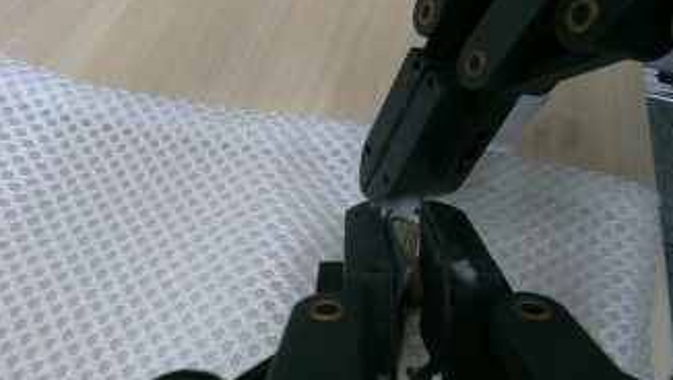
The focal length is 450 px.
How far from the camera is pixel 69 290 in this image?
0.374 ft

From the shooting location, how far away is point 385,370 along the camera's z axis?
2.86 inches

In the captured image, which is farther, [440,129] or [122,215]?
[122,215]

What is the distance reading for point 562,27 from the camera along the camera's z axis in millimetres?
68

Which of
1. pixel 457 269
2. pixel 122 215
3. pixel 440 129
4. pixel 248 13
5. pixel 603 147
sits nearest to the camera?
pixel 457 269

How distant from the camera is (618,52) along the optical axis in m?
0.065

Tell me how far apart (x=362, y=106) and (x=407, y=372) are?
91 millimetres

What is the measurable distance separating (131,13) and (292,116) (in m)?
0.081

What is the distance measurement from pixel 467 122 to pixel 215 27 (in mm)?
112

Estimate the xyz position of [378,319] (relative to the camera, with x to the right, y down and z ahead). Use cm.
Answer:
(0.7, 2.1, 7.2)

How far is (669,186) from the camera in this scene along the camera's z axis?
3.318 feet

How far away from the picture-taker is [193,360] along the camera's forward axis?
105mm

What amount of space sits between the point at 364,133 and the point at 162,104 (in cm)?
6.3

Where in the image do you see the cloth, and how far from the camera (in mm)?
(135, 228), 123 mm

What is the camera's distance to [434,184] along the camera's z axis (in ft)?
0.346

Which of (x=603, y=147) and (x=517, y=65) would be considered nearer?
(x=517, y=65)

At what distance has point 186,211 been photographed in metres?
0.125

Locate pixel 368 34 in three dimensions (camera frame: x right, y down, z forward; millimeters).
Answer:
(12, -59, 172)

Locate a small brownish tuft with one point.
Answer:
(405, 236)
